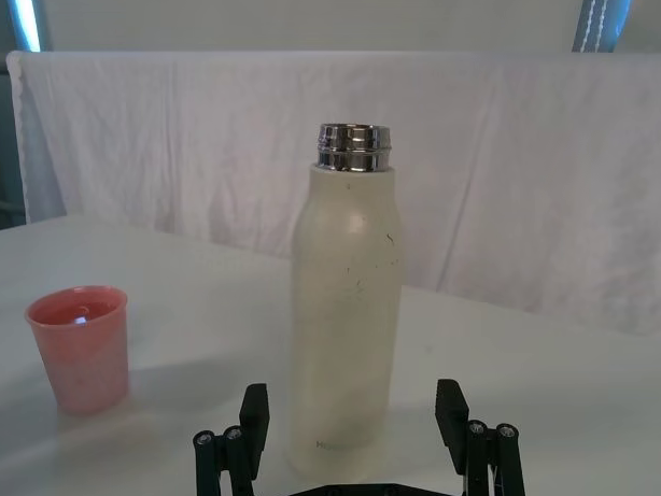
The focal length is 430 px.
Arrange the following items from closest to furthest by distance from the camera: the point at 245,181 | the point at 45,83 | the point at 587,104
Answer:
the point at 587,104
the point at 245,181
the point at 45,83

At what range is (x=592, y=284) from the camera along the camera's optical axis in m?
0.534

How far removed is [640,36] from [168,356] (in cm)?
77.8

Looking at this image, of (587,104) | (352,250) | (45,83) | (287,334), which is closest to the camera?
(352,250)

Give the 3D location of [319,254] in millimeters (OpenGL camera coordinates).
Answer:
(-6, -3, -217)

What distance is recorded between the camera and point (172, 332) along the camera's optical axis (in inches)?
17.46

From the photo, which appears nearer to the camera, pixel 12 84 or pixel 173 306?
pixel 173 306

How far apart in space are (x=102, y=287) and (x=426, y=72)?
456 mm

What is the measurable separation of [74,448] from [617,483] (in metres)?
0.375

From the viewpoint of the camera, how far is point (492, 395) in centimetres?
36.5

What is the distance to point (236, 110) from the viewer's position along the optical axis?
70.0cm

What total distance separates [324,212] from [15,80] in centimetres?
100.3

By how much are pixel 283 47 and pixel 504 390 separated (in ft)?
2.695

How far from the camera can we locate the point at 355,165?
0.713ft

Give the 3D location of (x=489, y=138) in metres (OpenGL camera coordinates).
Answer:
(0.202, 0.140, -0.538)

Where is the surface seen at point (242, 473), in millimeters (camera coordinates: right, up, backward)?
(-30, -77, -141)

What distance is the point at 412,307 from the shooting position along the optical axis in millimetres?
522

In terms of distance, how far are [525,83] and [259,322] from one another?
423mm

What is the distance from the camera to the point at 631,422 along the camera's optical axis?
33.8 cm

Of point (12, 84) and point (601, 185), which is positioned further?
point (12, 84)

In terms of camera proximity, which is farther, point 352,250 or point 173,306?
point 173,306

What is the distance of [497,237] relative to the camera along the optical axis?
564mm

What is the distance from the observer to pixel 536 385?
0.378m
